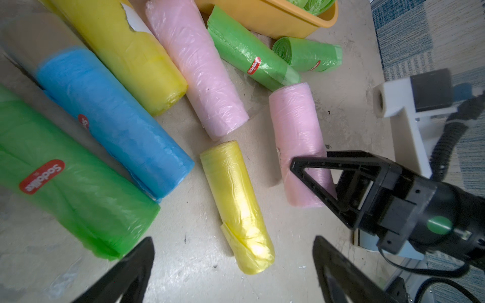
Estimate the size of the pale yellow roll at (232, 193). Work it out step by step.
True span ≈ 12.7 cm
Edge pixels: (216, 146), (259, 272)
Apparent span = √((259 − 216)² + (272 − 146)²) = 133 px
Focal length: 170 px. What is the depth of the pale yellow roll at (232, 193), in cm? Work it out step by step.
Distance from the camera = focal length × true span / apparent span = 170 × 12.7 / 133 = 16.2 cm
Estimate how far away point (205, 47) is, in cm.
16.7
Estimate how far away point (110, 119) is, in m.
0.124
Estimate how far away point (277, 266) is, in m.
0.234
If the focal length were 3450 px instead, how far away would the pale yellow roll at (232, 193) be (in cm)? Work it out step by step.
Distance from the camera = focal length × true span / apparent span = 3450 × 12.7 / 133 = 329.4 cm
